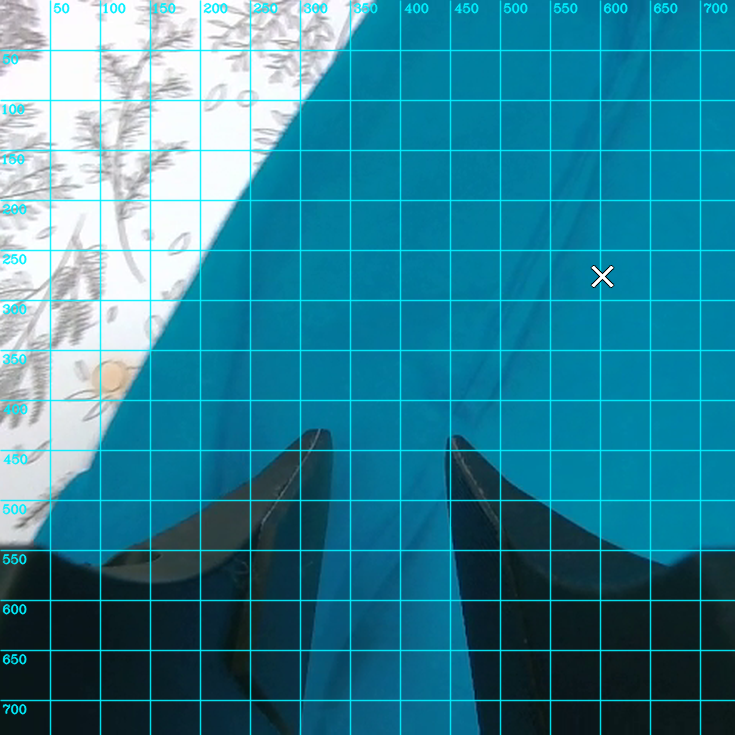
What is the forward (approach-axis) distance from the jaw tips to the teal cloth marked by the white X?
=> Roughly 0.086 metres.
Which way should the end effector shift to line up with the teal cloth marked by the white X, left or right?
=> Right, I think.
